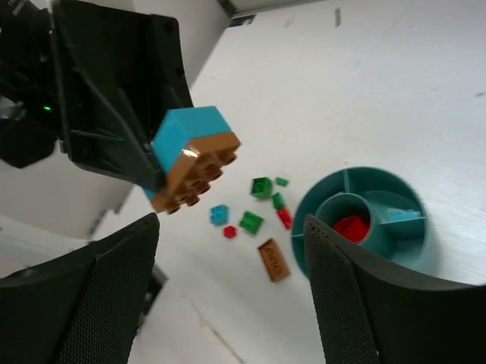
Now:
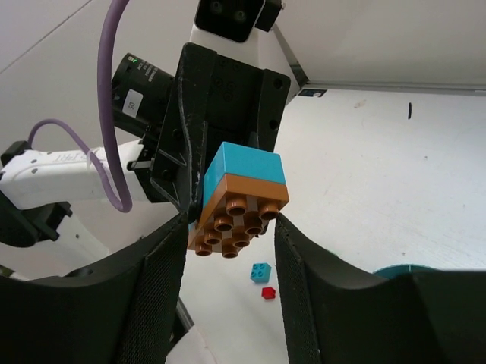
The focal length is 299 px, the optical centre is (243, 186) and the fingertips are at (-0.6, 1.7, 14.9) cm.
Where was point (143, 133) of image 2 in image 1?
[13, 87]
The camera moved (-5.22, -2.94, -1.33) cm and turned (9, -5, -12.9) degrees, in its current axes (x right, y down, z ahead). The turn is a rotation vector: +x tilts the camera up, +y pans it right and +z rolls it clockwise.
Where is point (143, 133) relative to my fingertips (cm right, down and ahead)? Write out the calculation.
Match in image 1: (13, 87)
Lens distortion: small
Corrected for the turn = (13, 87) rotated by (-9, 5, 12.9) degrees = (81, 100)
Parallax in x = 81 − 143 = -62 px
Pixels from centre = 81 − 243 = -162 px
Depth = (focal length × move right − pixels from centre × move ahead) / parallax = (299 × (-5.22) − (-162) × (-1.33)) / (-62) = (-1560.78 − 215.46) / (-62) = -1776.24 / (-62) = 28.6 cm
Right of the camera = (x − centre x) × depth / focal length = (143 − 243) × 28.6 / 299 = -9.6 cm
Down from the camera = (y − centre y) × depth / focal length = (133 − 186) × 28.6 / 299 = -5.1 cm
From the fingertips = (right, down, depth) − fingertips = (-9.6, -5.1, 28.6) − (-0.6, 1.7, 14.9) = (-9.0, -6.8, 13.7) cm
Would closing now pinch that exact spot? no
